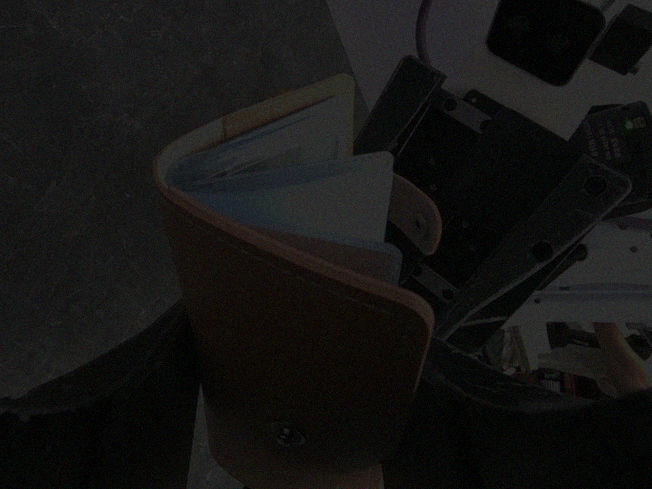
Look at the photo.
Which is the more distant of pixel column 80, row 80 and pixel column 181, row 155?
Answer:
pixel column 80, row 80
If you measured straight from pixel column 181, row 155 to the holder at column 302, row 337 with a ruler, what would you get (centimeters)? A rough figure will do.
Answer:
5
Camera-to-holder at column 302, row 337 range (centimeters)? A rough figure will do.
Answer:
9
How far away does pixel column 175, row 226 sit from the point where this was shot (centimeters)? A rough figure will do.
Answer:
9
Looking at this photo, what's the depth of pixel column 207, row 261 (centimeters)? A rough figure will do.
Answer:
9
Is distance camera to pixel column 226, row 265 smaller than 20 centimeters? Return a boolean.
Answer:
true
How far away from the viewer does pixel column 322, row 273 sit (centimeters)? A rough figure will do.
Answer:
8
